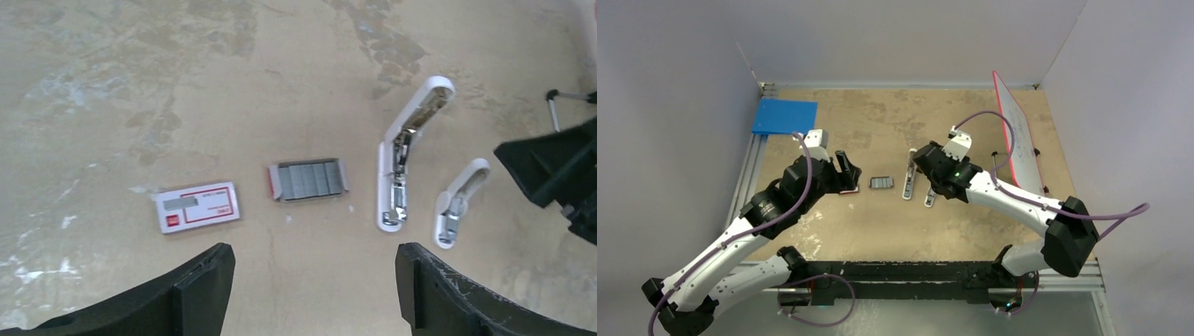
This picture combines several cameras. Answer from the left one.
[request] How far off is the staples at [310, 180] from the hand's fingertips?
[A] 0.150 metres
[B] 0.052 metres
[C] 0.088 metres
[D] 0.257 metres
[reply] D
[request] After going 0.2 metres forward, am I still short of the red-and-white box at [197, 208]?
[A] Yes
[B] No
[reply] B
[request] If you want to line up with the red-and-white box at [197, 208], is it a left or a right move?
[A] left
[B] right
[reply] A
